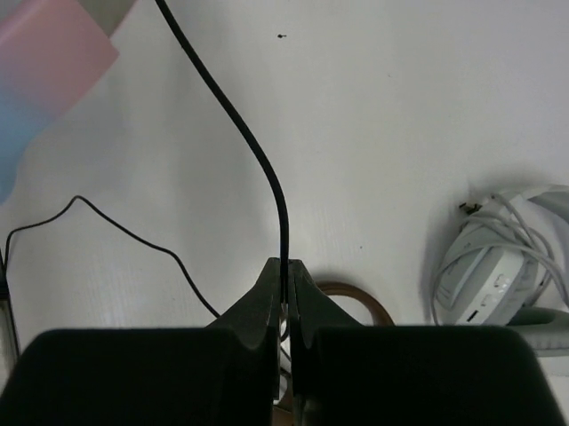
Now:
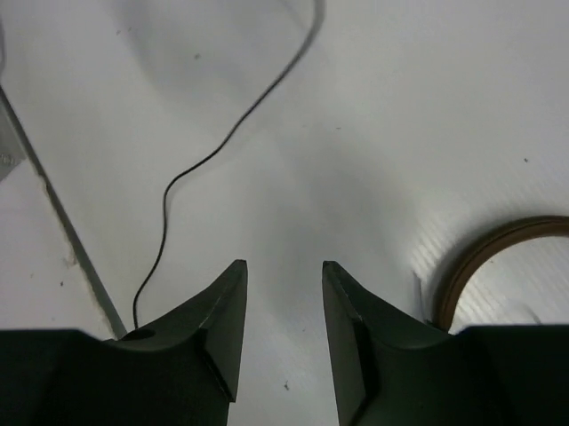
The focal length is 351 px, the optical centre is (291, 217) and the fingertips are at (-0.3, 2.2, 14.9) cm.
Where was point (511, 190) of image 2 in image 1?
[346, 262]
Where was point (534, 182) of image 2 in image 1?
[359, 263]
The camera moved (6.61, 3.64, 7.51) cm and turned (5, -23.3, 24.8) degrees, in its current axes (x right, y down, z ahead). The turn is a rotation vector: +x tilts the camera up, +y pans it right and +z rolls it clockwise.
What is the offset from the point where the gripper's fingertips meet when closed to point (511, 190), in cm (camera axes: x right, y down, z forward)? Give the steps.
In image 1: (346, 262)
Lens distortion: small
With the camera's turn undone = (346, 262) rotated by (-5, 23.3, -24.8) degrees = (534, 236)
Parallax in y = 236 - 190 = 46 px
Pixels from centre = 236 - 217 = 19 px
Depth = (focal length * move down - pixels from centre * move ahead) / parallax = (351 * 3.64 - 19 * 7.51) / 46 = (1277.64 - 142.69) / 46 = 1134.95 / 46 = 24.7 cm
Right of the camera ~ 15.7 cm
Down from the camera ~ -1.9 cm
Offset = (right, down, depth) - fingertips = (15.7, -1.9, 24.7) - (-0.3, 2.2, 14.9) = (16.0, -4.1, 9.8) cm
Is that point where the fingertips would close? no
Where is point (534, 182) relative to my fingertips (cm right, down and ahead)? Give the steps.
In image 1: (359, 263)
Lens distortion: small
With the camera's turn undone = (359, 263) rotated by (-5, 23.3, -24.8) degrees = (552, 231)
Parallax in y = 231 - 182 = 49 px
Pixels from centre = 231 - 217 = 14 px
Depth = (focal length * move down - pixels from centre * move ahead) / parallax = (351 * 3.64 - 14 * 7.51) / 49 = (1277.64 - 105.14) / 49 = 1172.5 / 49 = 23.9 cm
Right of the camera ~ 16.9 cm
Down from the camera ~ -2.4 cm
Offset = (right, down, depth) - fingertips = (16.9, -2.4, 23.9) - (-0.3, 2.2, 14.9) = (17.2, -4.6, 9.0) cm
Is that point where the fingertips would close? no
